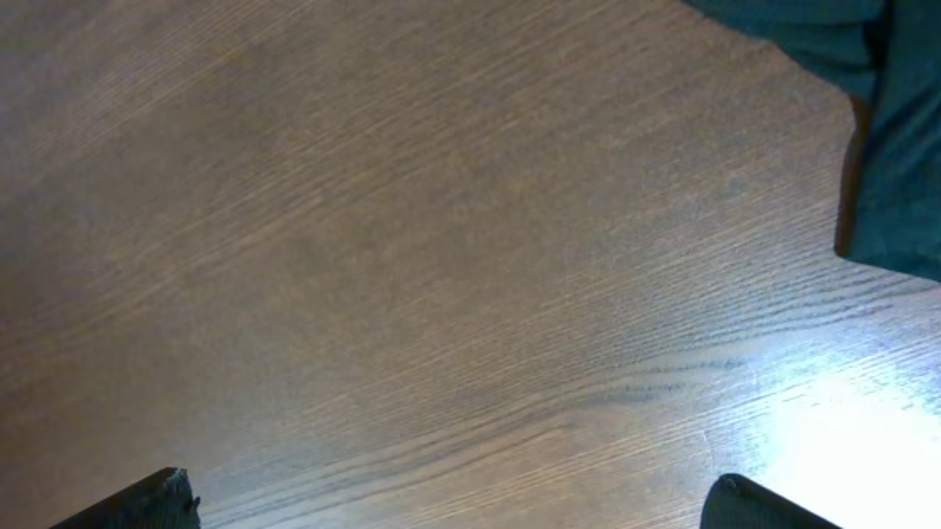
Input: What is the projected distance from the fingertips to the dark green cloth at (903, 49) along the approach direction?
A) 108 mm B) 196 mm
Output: B)
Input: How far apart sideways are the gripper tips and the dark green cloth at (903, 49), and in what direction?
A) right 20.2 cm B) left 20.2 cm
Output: A)
